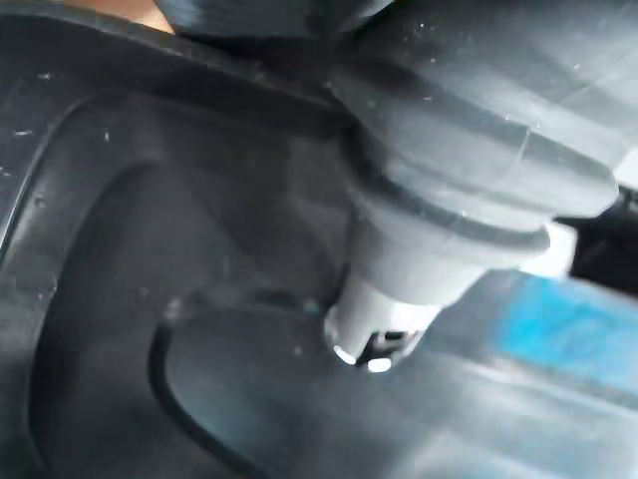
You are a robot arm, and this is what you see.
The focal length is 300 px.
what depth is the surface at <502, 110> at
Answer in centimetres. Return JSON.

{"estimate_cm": 6.3}

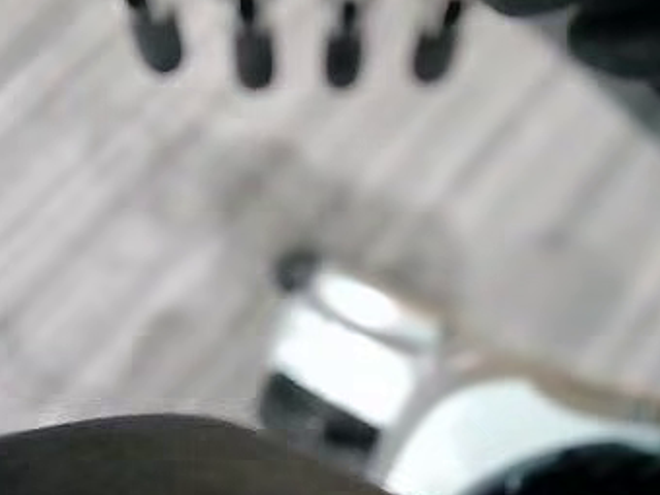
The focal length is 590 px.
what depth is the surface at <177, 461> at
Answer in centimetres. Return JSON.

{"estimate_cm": 10.2}

